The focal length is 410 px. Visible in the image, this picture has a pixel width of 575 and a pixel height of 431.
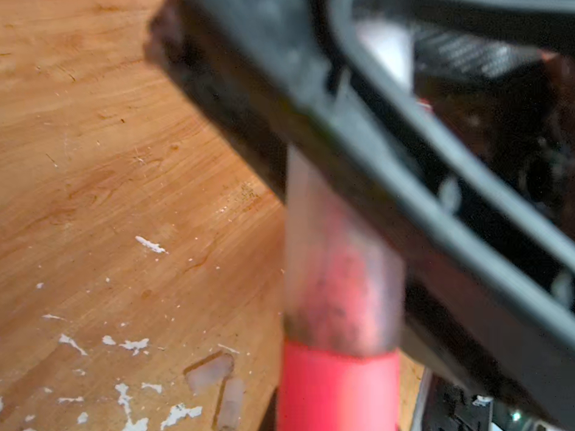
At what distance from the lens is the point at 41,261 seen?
347 millimetres

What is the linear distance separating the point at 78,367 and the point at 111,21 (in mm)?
461

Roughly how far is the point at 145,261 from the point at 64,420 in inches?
5.05

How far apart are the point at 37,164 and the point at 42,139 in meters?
0.032

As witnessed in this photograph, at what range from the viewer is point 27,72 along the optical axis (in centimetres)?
45.8

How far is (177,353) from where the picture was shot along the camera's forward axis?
0.352 meters

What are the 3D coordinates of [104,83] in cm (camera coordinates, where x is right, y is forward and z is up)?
(-22.0, 50.2, 15.2)

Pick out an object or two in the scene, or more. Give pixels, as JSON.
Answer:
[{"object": "pen cap", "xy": [340, 263]}]

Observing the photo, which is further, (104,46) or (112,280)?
(104,46)

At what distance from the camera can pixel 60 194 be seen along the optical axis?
0.389m

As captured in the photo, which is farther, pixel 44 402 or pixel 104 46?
pixel 104 46

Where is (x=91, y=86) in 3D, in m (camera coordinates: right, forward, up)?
(-0.228, 0.489, 0.144)

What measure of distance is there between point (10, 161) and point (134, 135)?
122 millimetres

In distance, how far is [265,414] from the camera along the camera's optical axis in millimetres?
66

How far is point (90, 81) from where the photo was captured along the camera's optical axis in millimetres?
493

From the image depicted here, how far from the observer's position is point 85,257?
1.196 ft

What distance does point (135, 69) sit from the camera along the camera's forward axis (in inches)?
21.39
